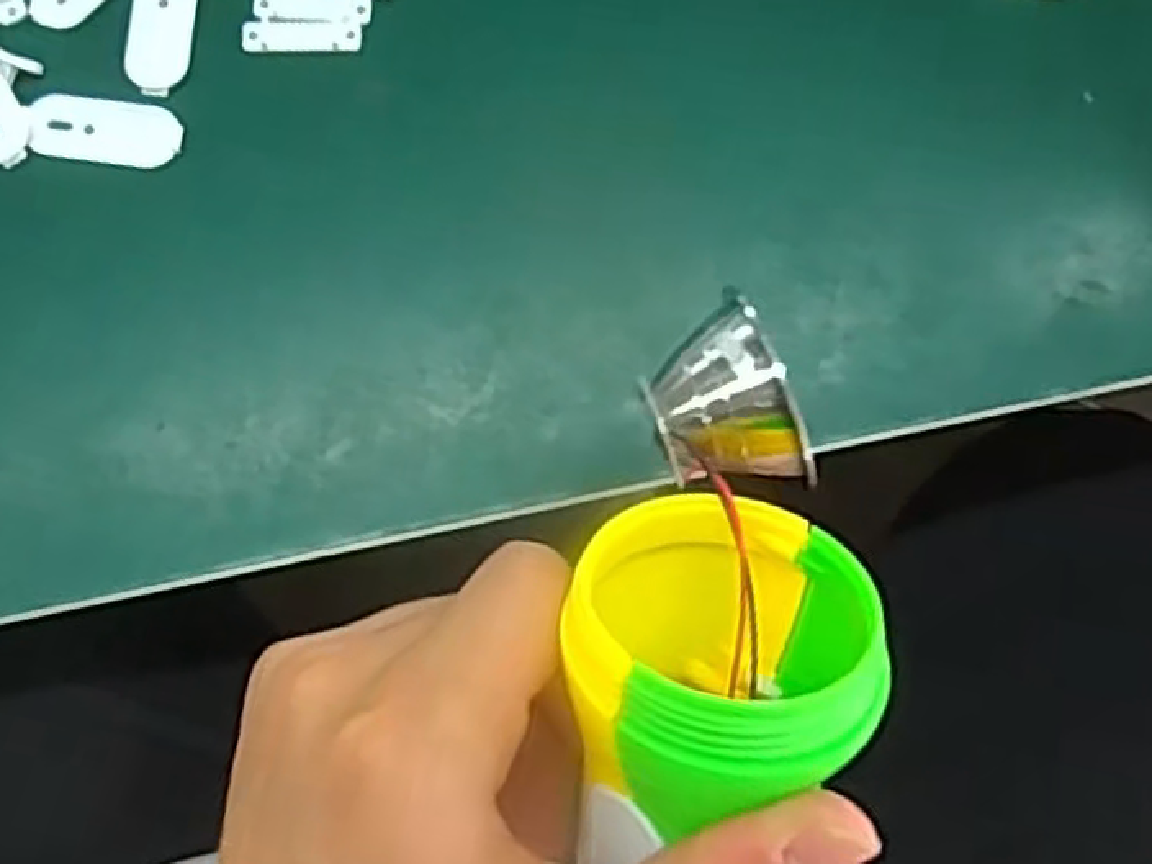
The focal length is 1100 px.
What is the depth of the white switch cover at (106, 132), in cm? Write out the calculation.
Endpoints: (28, 123), (183, 142)
Physical span ≈ 4.8 cm
Span in pixels = √((183 - 28)² + (142 - 123)²) = 156 px
Depth = focal length × physical span / span in pixels = 1100 × 4.8 / 156 = 33.8 cm
